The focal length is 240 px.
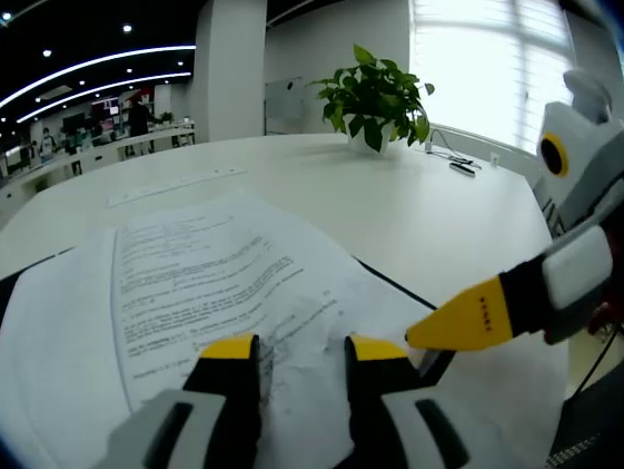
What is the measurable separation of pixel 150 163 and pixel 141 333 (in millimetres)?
687

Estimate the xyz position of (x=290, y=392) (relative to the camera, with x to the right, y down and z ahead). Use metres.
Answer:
(-0.009, 0.074, 0.092)

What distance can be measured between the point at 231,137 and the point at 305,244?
275.1 centimetres

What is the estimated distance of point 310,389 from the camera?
0.094 metres

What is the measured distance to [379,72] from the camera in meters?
0.584

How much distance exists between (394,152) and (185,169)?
734 millimetres

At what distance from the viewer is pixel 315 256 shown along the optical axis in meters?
0.190

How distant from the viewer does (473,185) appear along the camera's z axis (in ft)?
1.723

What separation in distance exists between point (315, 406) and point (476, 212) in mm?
408

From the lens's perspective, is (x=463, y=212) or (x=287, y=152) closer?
(x=463, y=212)

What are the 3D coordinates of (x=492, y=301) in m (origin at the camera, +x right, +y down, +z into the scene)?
(0.071, 0.026, 0.069)

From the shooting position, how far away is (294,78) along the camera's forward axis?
8.823ft

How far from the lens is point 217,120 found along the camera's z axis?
89.99 inches

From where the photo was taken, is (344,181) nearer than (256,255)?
No

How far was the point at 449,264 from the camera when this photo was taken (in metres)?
0.205

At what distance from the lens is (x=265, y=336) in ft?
0.395

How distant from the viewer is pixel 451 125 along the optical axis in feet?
5.704

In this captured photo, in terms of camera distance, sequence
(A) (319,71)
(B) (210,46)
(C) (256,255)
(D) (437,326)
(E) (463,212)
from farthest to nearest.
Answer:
(A) (319,71) → (B) (210,46) → (E) (463,212) → (C) (256,255) → (D) (437,326)

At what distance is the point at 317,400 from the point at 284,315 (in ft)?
0.189

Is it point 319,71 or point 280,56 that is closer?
point 319,71

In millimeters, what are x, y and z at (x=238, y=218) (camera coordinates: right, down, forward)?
(-81, -17, 249)

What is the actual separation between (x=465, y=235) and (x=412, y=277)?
14.2cm

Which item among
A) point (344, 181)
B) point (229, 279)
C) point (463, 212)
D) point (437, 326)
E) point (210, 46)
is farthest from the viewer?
point (210, 46)
